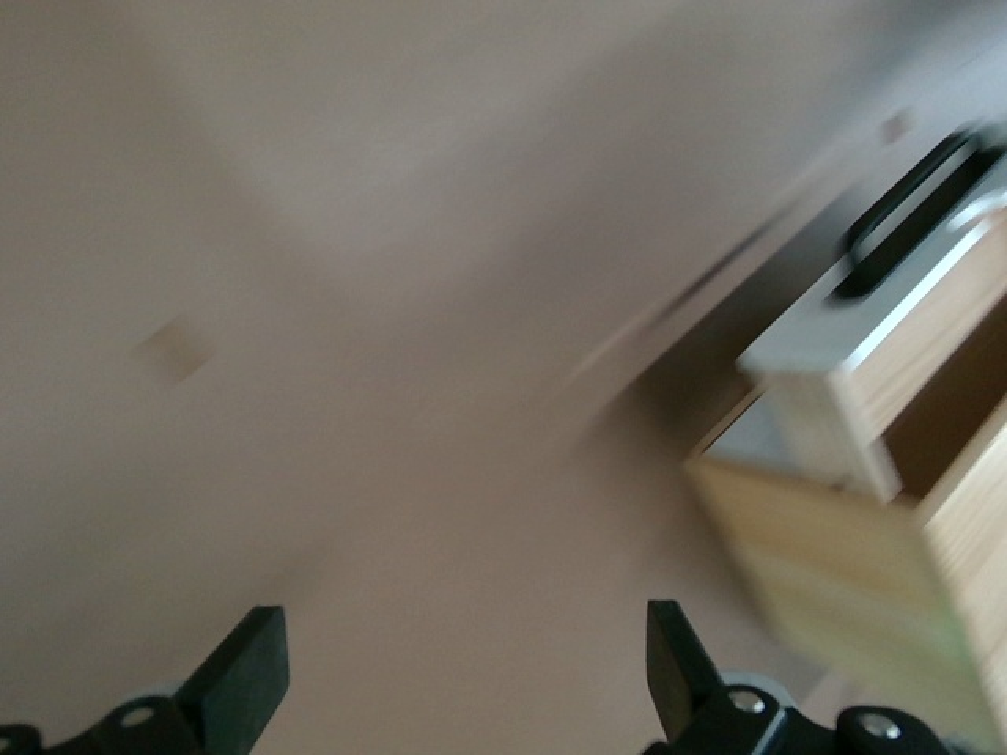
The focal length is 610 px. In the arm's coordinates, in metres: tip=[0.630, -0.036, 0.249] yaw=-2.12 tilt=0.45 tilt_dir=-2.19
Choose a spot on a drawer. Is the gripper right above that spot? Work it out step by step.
Drawer: pixel (881, 337)
Where the gripper would land: (323, 443)
Offset right in the image ≈ 0.282 m
Offset up in the image ≈ 0.061 m
Image right, in the arm's axes = (cos(yaw), sin(yaw)) = (cos(-2.12), sin(-2.12)) = (-0.522, -0.853)
Image up, in the arm's axes = (-sin(yaw), cos(yaw)) = (0.853, -0.522)
Move = offset right × image right + offset up × image up = 0.282 × (-0.522, -0.853) + 0.061 × (0.853, -0.522) = (-0.095, -0.272) m
Target = tip + move = (0.630, -0.036) + (-0.095, -0.272) = (0.535, -0.308) m
Distance to move = √((-0.095)² + (-0.272)²) = 0.288 m
Lined up (within 0.02 m)? 0.288 ≥ 0.02, so no
